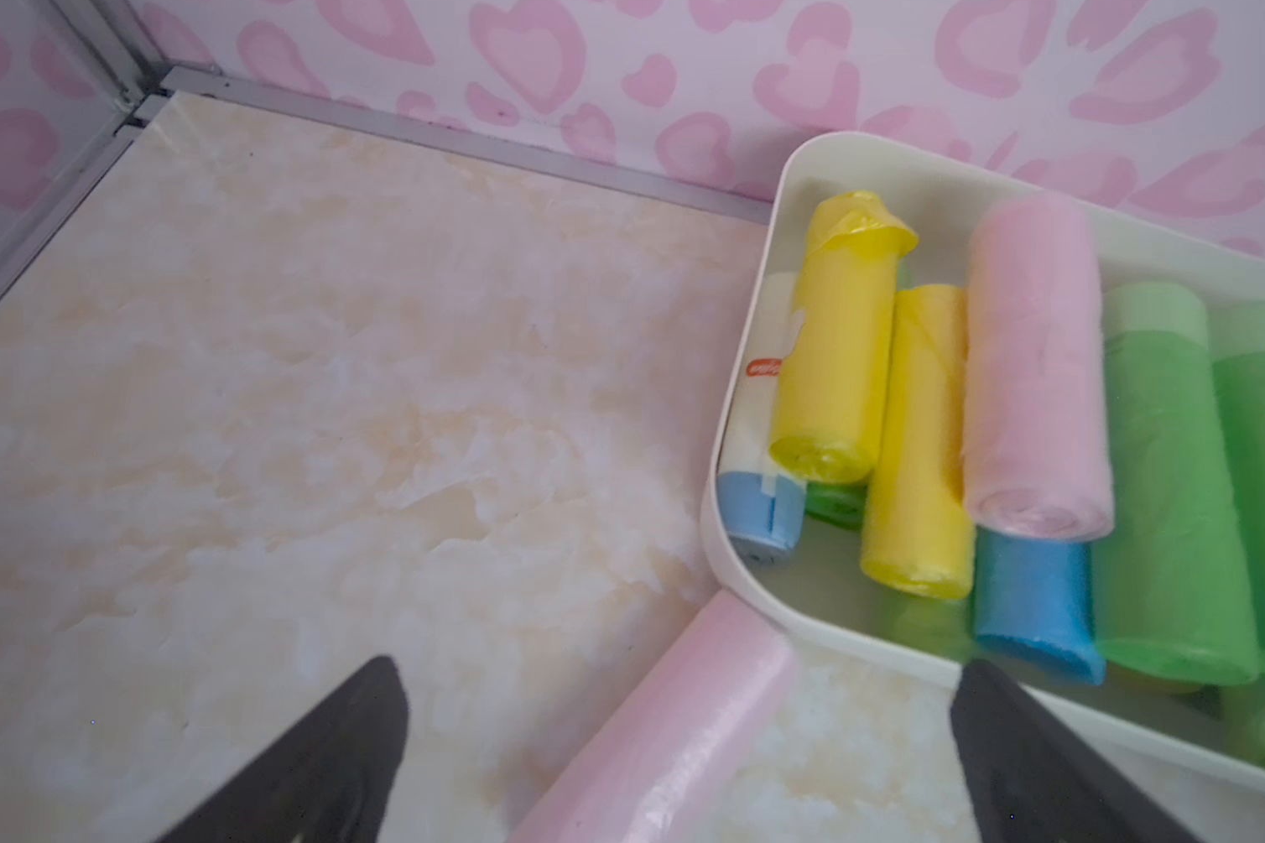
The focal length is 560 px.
The arm must reach the pink roll @ (614, 819), starting from the yellow roll @ (832, 372); which direction across the image is that, left or right?
Answer: left
Which of the pink roll @ (614, 819) or the yellow roll @ (832, 372) sits with a smaller gap to the image's lower border?
Answer: the pink roll
Suppose the camera were aimed squarely at the yellow roll @ (832, 372). Which way, right or left, should it pan to center the pink roll @ (614, 819)?
Answer: left
